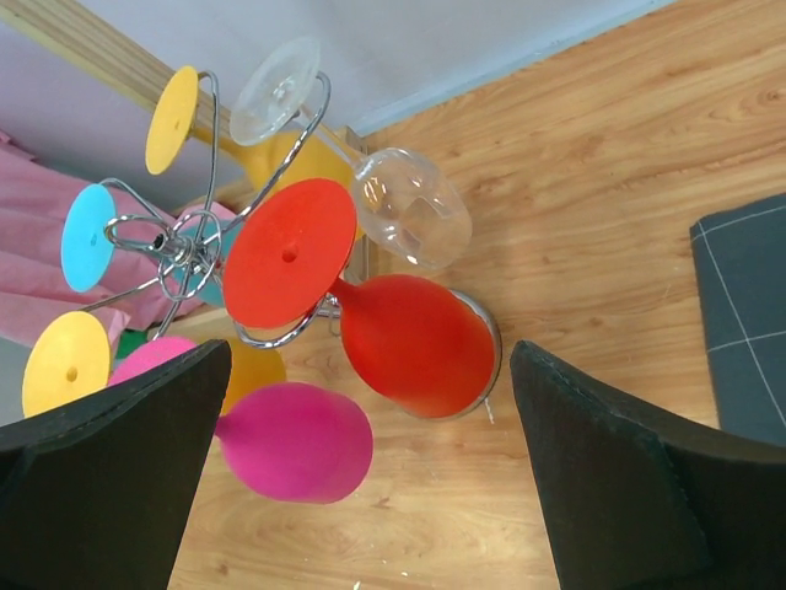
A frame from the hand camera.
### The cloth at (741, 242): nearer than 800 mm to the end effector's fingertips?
Yes

